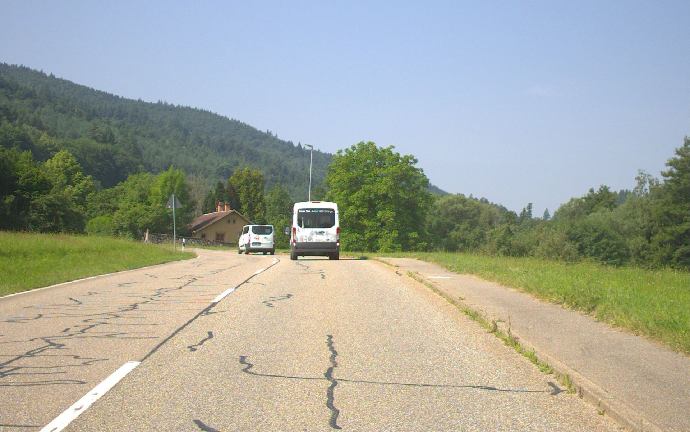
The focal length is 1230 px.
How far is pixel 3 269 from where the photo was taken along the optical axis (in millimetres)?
26589

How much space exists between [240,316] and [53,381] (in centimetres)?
669

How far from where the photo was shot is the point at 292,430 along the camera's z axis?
8.19m

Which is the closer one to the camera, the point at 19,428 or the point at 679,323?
the point at 19,428

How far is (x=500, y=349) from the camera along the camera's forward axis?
42.5 feet

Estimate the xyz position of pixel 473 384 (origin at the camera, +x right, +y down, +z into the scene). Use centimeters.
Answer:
(110, 145, 1040)

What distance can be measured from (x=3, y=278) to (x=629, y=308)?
14.8m

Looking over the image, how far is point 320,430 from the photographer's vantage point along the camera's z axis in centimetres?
830

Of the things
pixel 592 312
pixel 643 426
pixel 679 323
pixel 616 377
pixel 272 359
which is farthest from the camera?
pixel 592 312

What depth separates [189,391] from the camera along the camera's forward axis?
9835mm

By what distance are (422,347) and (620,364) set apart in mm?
2526

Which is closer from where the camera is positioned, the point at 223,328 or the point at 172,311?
the point at 223,328

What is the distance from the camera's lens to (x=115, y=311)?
700 inches

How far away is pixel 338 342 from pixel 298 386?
345 cm

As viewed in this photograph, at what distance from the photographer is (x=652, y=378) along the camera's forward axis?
402 inches

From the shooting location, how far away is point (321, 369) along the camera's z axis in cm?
1134

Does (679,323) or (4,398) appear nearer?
(4,398)

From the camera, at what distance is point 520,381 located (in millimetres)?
10575

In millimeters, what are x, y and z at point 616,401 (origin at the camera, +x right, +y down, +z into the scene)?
(1981, 1364, 8903)

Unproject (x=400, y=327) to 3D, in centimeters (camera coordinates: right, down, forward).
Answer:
(72, 142, 1530)

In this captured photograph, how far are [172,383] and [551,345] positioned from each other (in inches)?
168

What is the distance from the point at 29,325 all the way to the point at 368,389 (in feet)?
22.8

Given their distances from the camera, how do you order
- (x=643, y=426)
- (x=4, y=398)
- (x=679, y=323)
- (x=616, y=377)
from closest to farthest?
(x=643, y=426) < (x=4, y=398) < (x=616, y=377) < (x=679, y=323)
